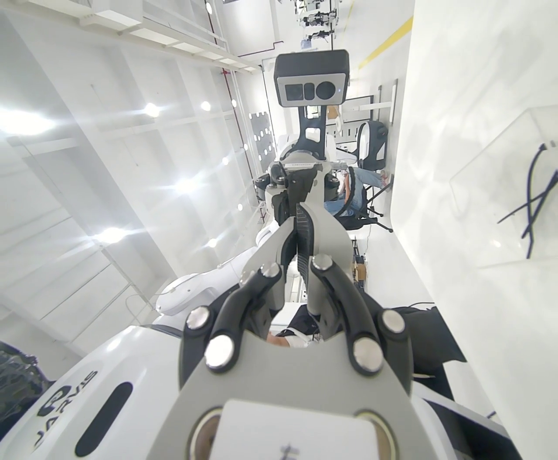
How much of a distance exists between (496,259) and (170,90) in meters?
5.561

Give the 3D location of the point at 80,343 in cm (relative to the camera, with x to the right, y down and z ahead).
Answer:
(-321.1, 191.4, 288.7)

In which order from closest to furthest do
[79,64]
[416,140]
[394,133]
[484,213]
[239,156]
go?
[484,213], [416,140], [394,133], [79,64], [239,156]

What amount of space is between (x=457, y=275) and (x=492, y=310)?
2.22 inches

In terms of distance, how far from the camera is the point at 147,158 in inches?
141.43

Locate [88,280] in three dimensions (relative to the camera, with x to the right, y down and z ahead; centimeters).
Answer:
(-320.4, 101.1, 300.5)

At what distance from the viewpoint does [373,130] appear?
251.1 cm

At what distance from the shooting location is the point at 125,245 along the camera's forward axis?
11.352 ft

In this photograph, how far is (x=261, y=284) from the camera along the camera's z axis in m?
0.080

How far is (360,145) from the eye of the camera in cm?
281.9

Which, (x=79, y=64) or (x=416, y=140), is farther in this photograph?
(x=79, y=64)

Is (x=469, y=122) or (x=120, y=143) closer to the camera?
(x=469, y=122)

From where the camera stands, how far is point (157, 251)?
3669 millimetres

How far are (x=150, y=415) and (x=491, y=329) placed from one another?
17.74 inches

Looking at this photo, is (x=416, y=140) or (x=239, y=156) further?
(x=239, y=156)

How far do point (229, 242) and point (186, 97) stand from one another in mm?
3659

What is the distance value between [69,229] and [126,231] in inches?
26.42

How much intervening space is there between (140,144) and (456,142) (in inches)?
180.53

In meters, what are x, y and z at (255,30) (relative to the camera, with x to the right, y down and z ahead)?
(-1.100, -5.070, 5.336)

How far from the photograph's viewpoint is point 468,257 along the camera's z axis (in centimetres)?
22.9

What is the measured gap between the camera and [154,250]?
12.040 feet

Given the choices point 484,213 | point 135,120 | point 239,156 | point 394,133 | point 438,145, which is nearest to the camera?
point 484,213

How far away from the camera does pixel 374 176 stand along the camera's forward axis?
2537 mm
